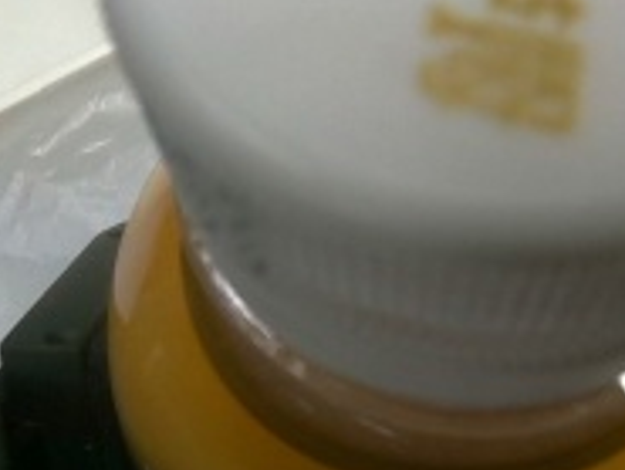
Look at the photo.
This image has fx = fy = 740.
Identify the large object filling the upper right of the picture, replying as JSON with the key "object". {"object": "white cap"}
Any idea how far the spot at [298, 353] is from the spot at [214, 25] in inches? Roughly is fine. Somewhere around 1 inch.
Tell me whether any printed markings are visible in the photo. Yes, there are some blurry yellowish printed markings near the top right.
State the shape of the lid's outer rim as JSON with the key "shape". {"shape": "round"}
